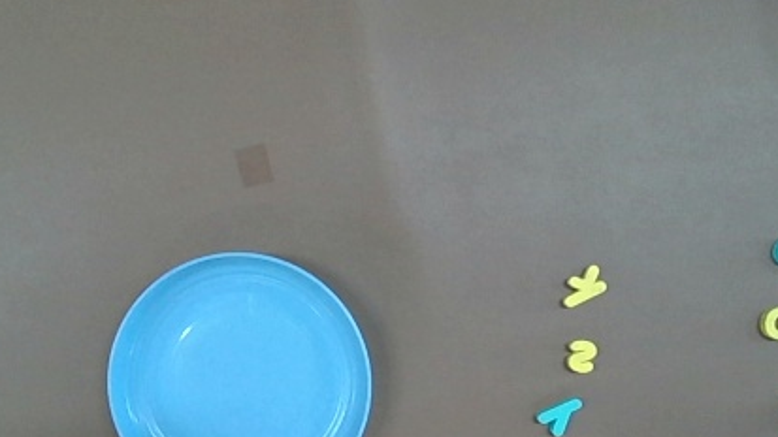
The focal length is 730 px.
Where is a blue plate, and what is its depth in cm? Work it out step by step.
Location: (240, 370)
Endpoints: (108, 383), (370, 383)
Span in pixels = 370 - 108 = 262 px
Actual span ≈ 19.8 cm
Distance = focal length * actual span / span in pixels = 730 * 19.8 / 262 = 55.2 cm
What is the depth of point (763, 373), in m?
0.558
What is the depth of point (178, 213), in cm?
56.2
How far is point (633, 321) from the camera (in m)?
0.558
